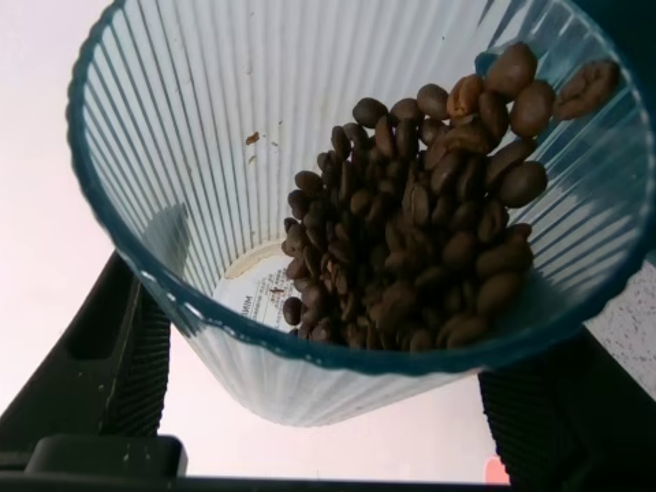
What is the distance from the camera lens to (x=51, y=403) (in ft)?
0.219

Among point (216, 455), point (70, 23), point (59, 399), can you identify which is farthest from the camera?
point (216, 455)

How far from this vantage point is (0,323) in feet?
1.339

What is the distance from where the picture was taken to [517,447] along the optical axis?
9.3cm

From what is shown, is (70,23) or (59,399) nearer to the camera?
(59,399)

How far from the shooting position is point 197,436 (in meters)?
0.442

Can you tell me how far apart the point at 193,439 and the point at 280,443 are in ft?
0.296

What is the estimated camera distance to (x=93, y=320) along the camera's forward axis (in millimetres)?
81

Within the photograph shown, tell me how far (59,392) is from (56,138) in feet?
1.322

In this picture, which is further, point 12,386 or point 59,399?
point 12,386

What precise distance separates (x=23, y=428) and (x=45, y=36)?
435 mm

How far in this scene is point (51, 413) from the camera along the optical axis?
0.215 feet

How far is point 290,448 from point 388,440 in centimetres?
10.0

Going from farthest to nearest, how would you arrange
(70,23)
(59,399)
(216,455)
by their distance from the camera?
(216,455), (70,23), (59,399)

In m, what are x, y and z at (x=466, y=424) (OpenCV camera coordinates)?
(0.135, 0.175, 0.450)

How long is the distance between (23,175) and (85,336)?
1.326 ft

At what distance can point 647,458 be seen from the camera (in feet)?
0.237

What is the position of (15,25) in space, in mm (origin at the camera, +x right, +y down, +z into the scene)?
(-285, -203, 370)

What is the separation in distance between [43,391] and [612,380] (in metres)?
0.097

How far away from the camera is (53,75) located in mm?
379

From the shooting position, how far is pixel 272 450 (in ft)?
1.485

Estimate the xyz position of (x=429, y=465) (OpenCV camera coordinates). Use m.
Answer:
(0.101, 0.220, 0.456)
